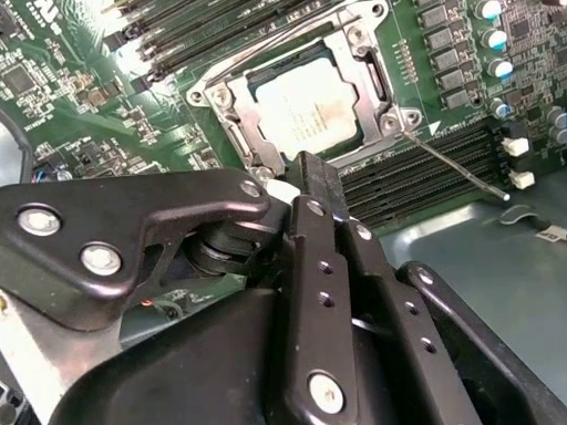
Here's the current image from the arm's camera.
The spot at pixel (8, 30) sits 19.8 cm from the camera.
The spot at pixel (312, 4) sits 19.4 cm from the camera.
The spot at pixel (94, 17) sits 19.6 cm from the camera.
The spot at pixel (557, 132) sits 22.1 cm from the camera.
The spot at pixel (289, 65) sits 20.5 cm from the camera.
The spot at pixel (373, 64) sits 20.7 cm from the camera.
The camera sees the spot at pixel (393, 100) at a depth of 21.2 cm.
